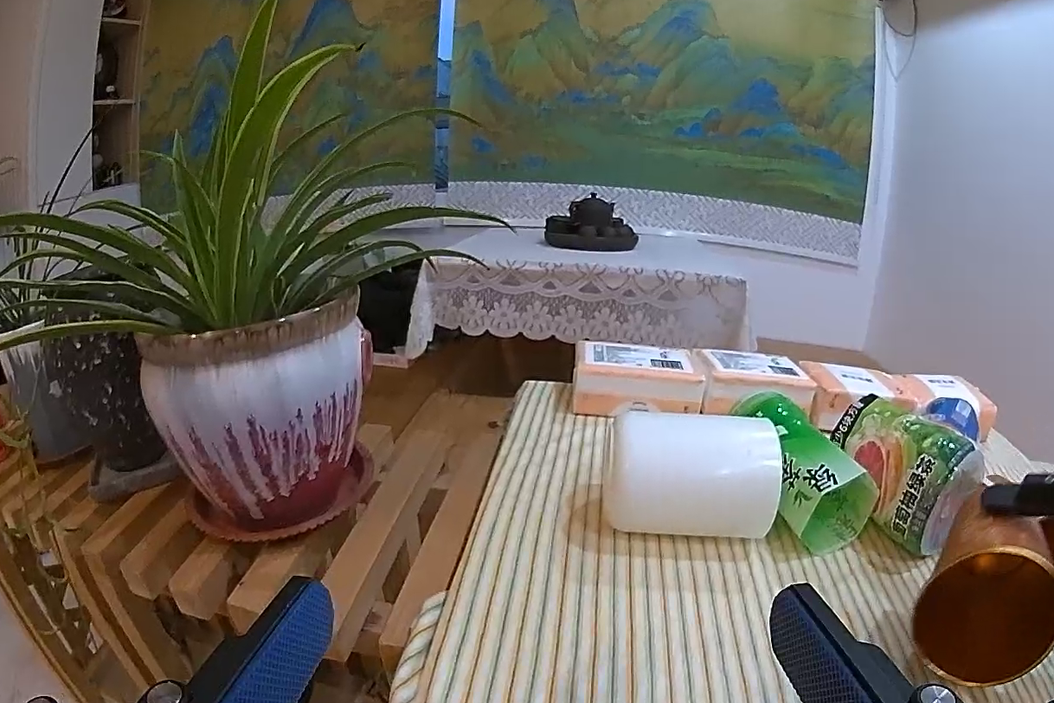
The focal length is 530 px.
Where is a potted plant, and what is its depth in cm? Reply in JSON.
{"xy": [252, 389], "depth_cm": 26.2}
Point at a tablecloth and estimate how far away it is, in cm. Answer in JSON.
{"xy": [620, 666], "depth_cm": 23.4}
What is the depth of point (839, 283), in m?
1.73
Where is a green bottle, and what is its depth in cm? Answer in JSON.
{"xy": [809, 485], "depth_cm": 29.1}
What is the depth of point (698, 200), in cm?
166.7
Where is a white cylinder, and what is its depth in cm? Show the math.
Location: (692, 475)
Edge pixels: (688, 536), (696, 414)
Size in pixels = √((696 - 688)² + (536 - 414)²) = 122 px
Physical size ≈ 7.2 cm
Distance from the camera = focal length × physical size / size in pixels = 530 × 7.2 / 122 = 31.3 cm
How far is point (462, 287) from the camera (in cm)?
115.4
